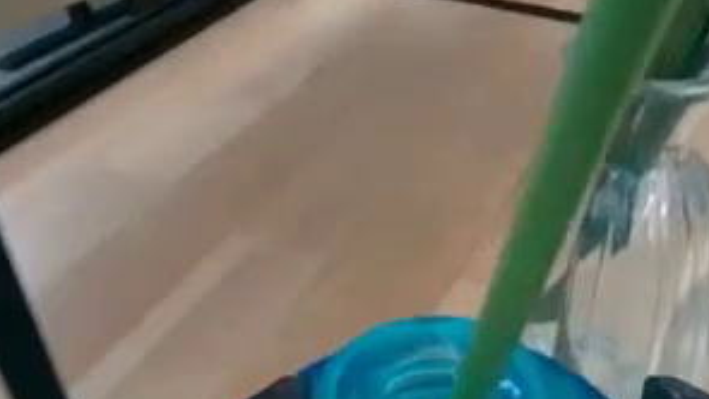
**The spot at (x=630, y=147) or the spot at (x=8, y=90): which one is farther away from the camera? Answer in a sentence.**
Of the two, the spot at (x=630, y=147) and the spot at (x=8, y=90), the farther is the spot at (x=8, y=90).

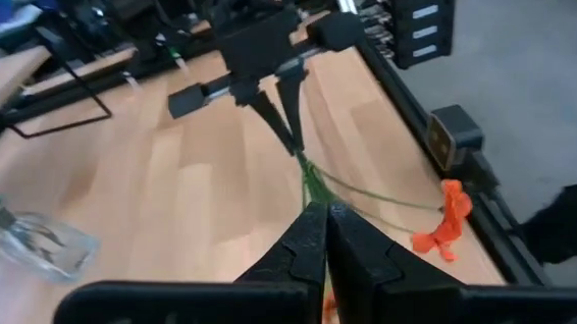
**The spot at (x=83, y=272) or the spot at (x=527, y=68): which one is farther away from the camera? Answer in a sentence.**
Of the two, the spot at (x=83, y=272) and the spot at (x=527, y=68), the farther is the spot at (x=527, y=68).

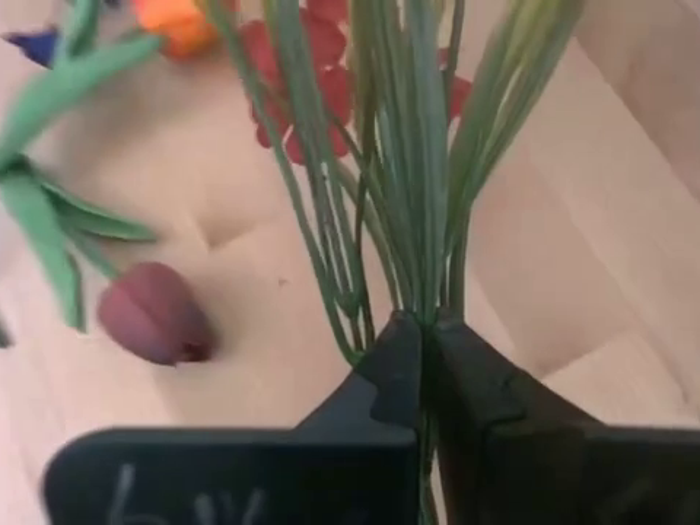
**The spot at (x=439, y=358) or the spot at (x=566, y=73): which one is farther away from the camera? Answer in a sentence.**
Of the two, the spot at (x=439, y=358) and the spot at (x=566, y=73), the farther is the spot at (x=566, y=73).

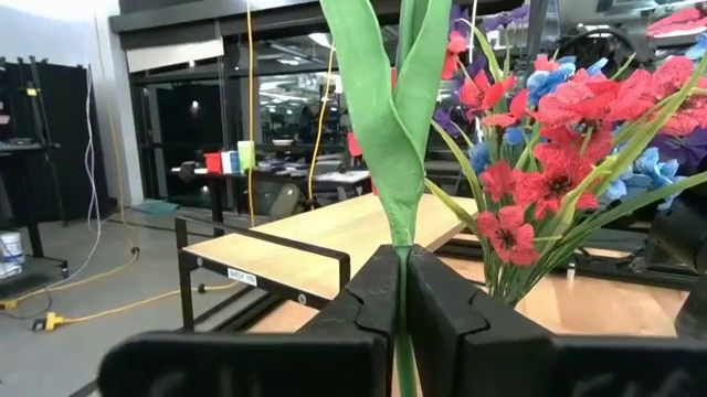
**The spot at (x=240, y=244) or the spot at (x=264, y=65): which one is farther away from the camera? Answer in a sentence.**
Of the two, the spot at (x=240, y=244) and the spot at (x=264, y=65), the farther is the spot at (x=264, y=65).

